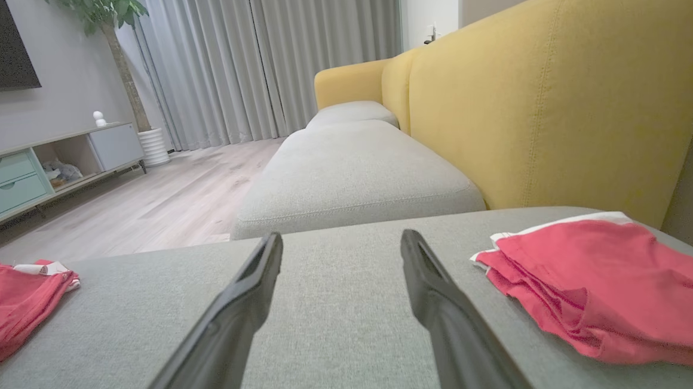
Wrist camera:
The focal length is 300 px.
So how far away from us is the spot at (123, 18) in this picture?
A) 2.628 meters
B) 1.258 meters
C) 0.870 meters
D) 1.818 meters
A)
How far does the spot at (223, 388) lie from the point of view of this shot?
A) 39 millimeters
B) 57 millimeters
B)
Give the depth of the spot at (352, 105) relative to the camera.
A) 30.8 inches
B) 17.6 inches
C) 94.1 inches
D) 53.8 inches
C)
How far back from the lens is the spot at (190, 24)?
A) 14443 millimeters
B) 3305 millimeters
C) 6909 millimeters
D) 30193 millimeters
B)
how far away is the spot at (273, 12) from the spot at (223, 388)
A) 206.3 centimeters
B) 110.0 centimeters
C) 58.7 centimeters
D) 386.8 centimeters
D)
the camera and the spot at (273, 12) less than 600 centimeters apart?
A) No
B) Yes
B)
